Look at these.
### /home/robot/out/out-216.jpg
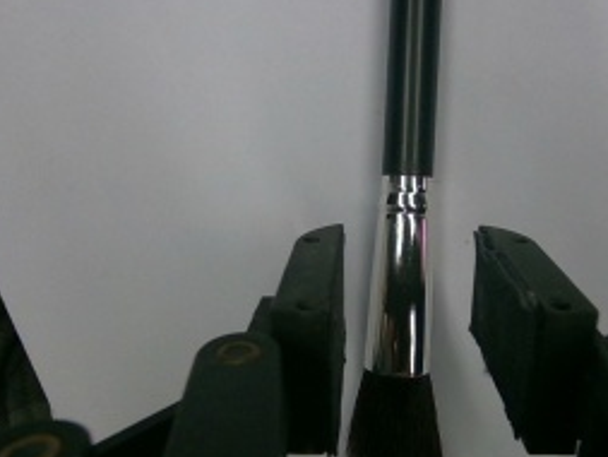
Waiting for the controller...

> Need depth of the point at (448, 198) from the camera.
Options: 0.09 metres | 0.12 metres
0.12 metres
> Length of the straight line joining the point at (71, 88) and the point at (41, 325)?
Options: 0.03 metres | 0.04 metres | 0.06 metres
0.06 metres
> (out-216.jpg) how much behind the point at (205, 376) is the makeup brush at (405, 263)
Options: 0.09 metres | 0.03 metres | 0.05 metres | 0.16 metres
0.05 metres
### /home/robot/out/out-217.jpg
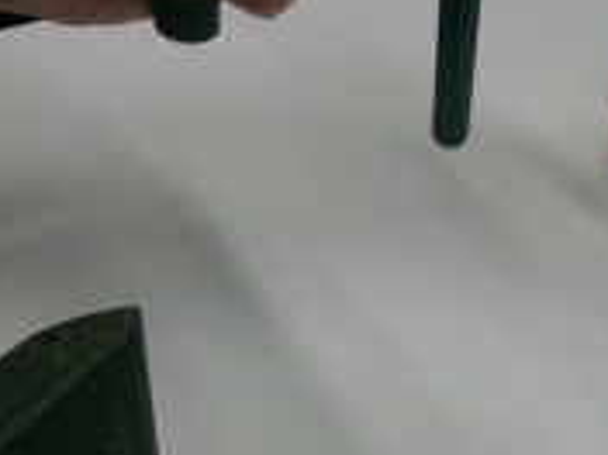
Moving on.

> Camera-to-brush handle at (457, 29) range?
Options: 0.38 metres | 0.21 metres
0.21 metres
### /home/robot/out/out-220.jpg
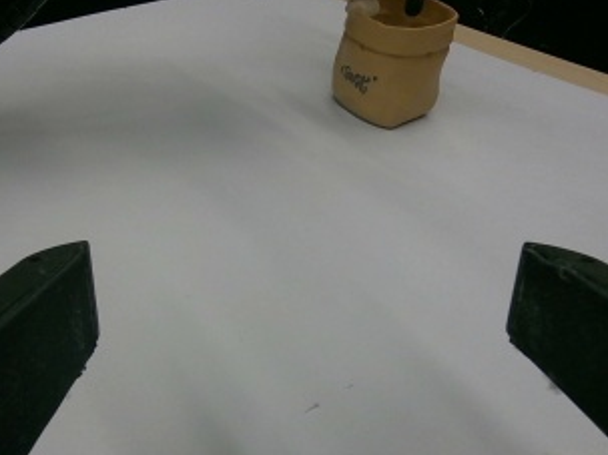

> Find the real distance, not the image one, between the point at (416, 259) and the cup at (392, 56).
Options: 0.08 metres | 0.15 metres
0.15 metres
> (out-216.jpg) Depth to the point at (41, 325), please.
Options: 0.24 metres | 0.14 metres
0.14 metres
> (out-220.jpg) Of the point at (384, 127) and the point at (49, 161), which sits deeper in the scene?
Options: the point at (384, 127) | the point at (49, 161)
the point at (384, 127)
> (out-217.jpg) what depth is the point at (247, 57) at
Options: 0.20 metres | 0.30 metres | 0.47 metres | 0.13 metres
0.47 metres
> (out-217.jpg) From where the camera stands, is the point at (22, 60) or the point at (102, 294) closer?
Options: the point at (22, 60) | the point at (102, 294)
the point at (102, 294)
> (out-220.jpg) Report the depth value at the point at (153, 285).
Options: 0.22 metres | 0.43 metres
0.22 metres
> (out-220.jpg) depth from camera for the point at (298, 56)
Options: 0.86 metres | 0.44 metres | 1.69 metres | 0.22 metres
0.44 metres
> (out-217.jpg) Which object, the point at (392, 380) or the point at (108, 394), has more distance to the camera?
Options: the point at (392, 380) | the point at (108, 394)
the point at (392, 380)
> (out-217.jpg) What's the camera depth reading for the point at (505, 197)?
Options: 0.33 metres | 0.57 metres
0.33 metres
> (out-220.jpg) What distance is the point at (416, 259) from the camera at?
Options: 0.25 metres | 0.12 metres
0.25 metres
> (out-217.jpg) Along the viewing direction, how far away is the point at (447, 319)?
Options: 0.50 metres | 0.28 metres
0.28 metres
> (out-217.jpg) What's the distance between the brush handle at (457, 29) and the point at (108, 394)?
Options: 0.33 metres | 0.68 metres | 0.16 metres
0.16 metres
